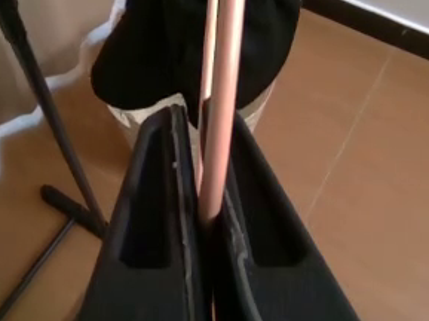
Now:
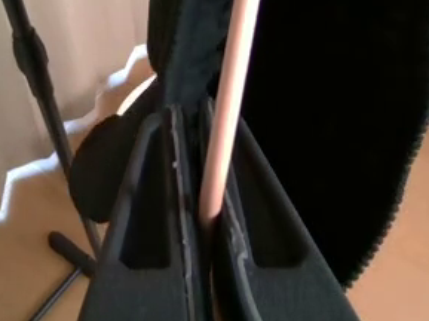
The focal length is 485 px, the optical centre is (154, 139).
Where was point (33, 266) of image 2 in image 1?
[28, 220]
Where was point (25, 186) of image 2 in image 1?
[12, 142]
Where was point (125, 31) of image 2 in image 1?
out of view
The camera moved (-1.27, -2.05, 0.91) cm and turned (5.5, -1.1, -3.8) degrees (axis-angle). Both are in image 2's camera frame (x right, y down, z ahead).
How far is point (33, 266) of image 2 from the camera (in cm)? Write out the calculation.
Match in image 1: (28, 220)
Lens distortion: small
With the camera's turn undone = (28, 220) rotated by (-5.5, 1.1, 3.8) degrees = (29, 260)
Disparity in y = 260 - 266 = -6 px, too small to triangulate
Depth by eye ≈ 122.2 cm
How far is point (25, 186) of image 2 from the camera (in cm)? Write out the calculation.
Match in image 1: (12, 142)
Lens distortion: small
With the camera's turn undone = (12, 142) rotated by (-5.5, 1.1, 3.8) degrees = (20, 179)
Disparity in y = 179 - 186 = -7 px, too small to triangulate
Depth by eye ≈ 136.6 cm
